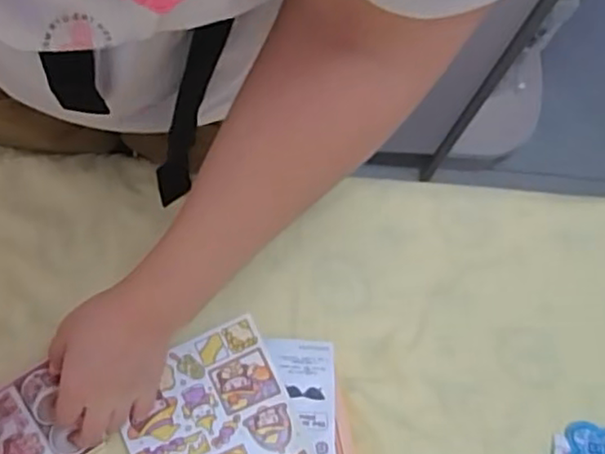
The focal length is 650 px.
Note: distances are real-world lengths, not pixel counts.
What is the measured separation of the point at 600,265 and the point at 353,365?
0.889 feet

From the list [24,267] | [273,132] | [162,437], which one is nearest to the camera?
[273,132]

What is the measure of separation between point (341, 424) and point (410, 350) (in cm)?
10.0

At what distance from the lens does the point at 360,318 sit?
0.615m

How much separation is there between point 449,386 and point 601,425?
0.128 meters

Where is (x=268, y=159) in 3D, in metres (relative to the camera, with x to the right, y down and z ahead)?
(-0.021, -0.035, 0.363)

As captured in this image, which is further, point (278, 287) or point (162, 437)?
point (278, 287)

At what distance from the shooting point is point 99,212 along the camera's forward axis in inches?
24.34

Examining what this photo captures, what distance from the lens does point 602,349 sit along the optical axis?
648 mm

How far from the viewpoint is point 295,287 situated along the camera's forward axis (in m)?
0.617

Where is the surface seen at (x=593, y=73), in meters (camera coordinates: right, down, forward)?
(0.625, -0.325, 1.648)

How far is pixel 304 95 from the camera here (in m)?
0.342

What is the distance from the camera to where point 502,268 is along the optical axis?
0.662 metres

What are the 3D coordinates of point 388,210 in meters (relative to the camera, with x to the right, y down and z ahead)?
(0.078, -0.013, 0.670)

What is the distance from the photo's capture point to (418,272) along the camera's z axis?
25.52 inches

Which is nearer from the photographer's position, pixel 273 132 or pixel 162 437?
pixel 273 132

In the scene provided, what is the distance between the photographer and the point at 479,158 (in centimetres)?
137.9

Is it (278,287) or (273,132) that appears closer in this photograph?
(273,132)

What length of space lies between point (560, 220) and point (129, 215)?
420 millimetres

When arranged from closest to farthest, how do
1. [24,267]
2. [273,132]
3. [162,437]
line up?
[273,132] → [162,437] → [24,267]

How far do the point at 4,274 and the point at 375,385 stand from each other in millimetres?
352

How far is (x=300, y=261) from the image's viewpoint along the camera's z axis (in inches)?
24.72

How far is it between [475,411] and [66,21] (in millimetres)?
468
